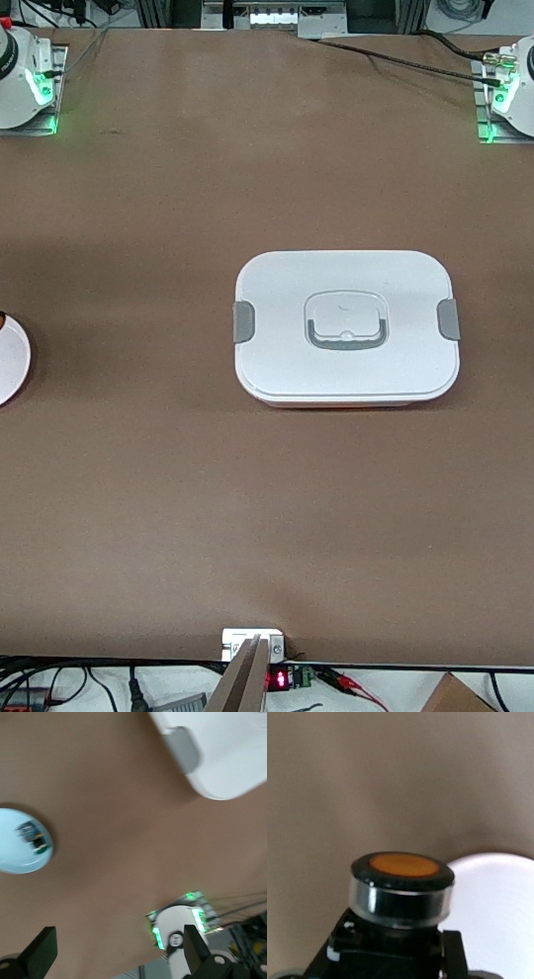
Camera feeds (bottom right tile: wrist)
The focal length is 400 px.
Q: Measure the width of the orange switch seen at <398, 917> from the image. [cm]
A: 3.3 centimetres
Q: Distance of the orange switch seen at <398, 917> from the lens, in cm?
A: 12.4 centimetres
